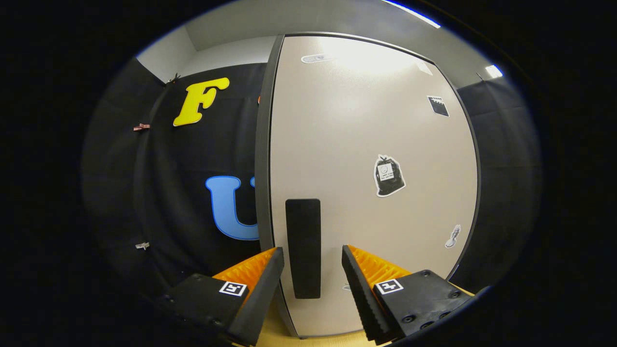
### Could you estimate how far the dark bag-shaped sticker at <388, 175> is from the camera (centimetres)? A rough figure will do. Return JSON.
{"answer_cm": 16}

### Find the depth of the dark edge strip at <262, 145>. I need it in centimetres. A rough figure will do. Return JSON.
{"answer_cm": 16}

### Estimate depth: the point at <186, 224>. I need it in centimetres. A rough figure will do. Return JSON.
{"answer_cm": 54}

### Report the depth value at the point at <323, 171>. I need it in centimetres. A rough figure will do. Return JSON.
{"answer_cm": 16}

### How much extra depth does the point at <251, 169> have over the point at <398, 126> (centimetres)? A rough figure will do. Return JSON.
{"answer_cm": 45}

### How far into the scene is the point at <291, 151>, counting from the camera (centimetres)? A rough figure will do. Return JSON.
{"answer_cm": 17}

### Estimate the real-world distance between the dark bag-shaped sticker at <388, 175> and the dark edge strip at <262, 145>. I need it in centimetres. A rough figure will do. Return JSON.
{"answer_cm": 14}

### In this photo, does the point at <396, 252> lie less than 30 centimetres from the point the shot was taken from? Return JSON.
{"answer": true}

